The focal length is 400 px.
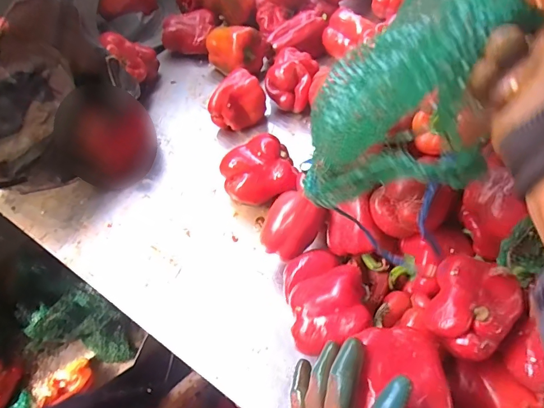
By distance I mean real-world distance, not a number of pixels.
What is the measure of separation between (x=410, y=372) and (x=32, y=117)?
0.592 m

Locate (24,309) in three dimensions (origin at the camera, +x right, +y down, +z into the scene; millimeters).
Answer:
(-534, 227, 854)

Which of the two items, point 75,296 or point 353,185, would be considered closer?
point 353,185

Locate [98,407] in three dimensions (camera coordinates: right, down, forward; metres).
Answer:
(-0.185, 0.217, 0.421)

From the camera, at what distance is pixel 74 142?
0.655m

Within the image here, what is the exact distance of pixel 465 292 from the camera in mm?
378

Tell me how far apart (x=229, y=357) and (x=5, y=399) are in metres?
0.626

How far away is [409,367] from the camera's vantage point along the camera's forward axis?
35.0 cm

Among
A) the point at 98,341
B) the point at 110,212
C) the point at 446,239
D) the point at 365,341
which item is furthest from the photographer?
the point at 98,341

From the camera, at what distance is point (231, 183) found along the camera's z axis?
588 millimetres

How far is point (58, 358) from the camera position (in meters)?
0.873

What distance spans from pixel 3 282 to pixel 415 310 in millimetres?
848

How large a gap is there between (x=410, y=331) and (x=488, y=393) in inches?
4.55

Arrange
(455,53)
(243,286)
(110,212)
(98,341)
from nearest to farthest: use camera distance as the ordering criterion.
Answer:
(455,53), (243,286), (110,212), (98,341)

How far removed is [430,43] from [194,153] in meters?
0.507

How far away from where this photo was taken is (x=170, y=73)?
0.821 meters

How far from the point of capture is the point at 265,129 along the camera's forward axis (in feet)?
2.383

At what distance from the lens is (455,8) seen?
0.242 m

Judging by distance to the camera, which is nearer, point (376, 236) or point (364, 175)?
point (364, 175)

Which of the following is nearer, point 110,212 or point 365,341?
point 365,341

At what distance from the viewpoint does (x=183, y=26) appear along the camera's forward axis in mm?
816

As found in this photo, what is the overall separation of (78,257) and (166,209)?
0.477ft

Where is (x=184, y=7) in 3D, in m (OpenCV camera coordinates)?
(-0.190, -0.426, 0.856)
